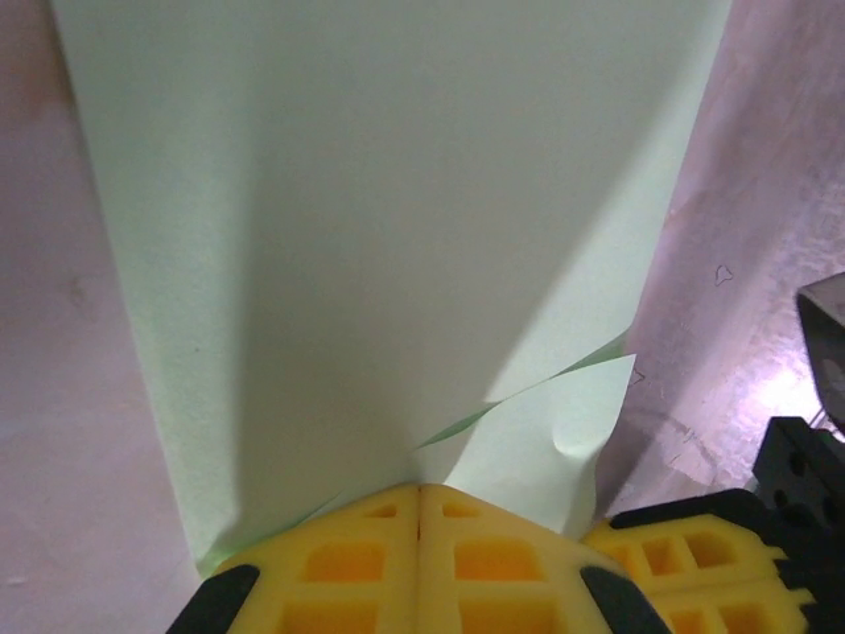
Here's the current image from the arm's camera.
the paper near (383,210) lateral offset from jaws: left 5 millimeters
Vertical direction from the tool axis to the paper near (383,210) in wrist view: up
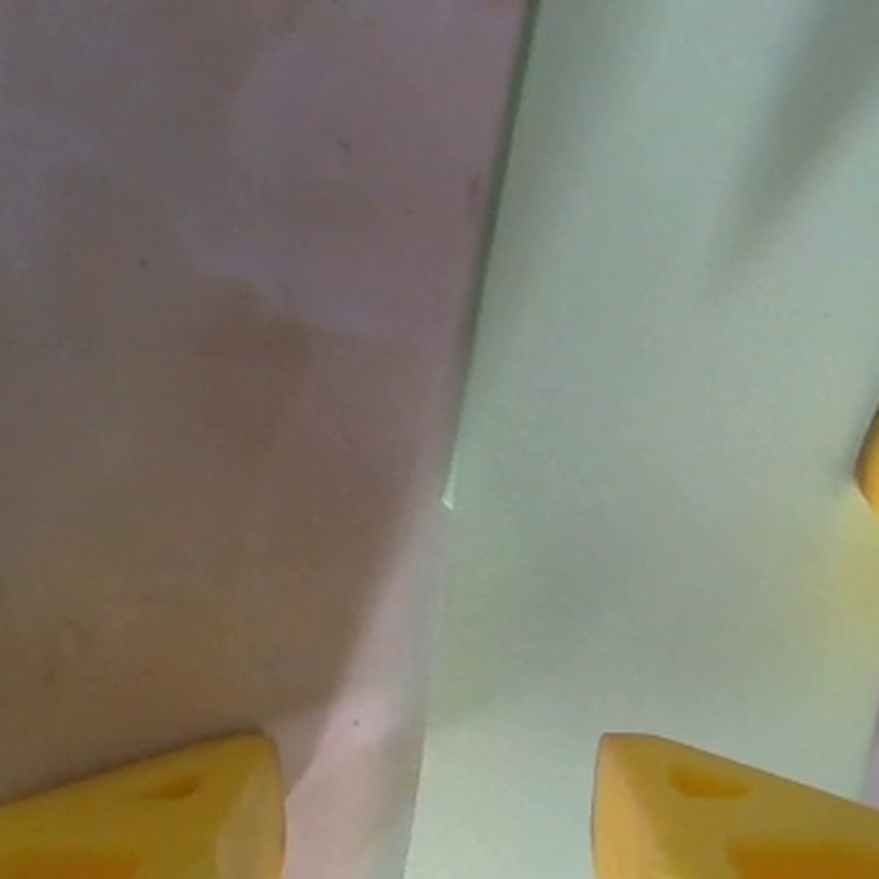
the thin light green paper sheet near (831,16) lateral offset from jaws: right 40 millimeters
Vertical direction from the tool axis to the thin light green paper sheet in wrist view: up
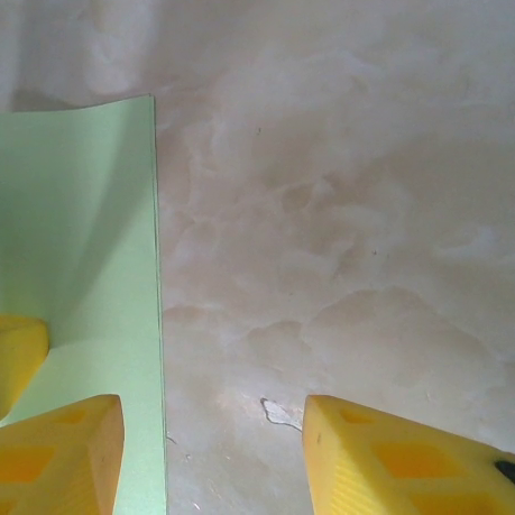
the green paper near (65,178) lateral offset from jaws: left 62 millimeters
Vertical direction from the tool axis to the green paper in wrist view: up
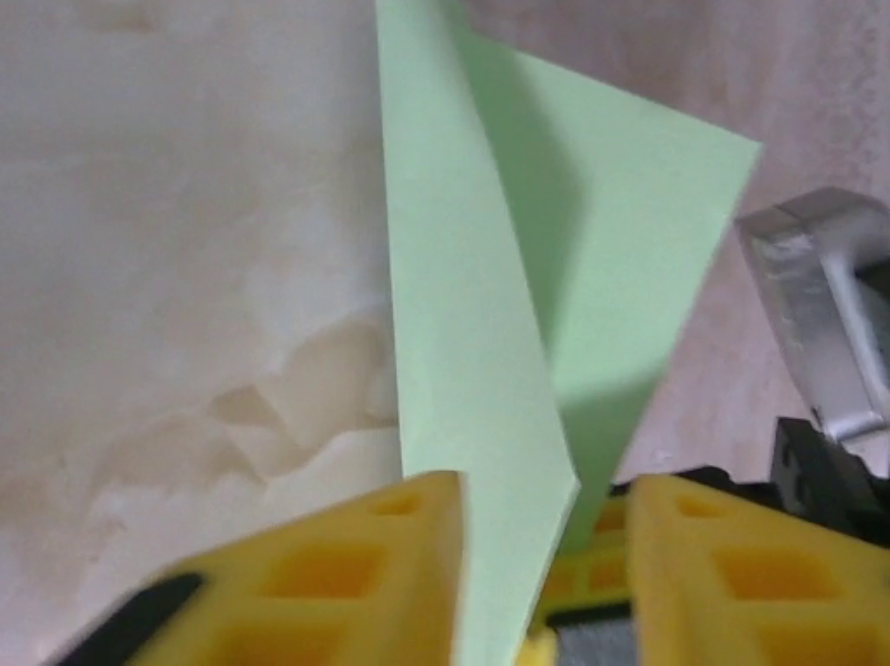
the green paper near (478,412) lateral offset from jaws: left 13 millimeters
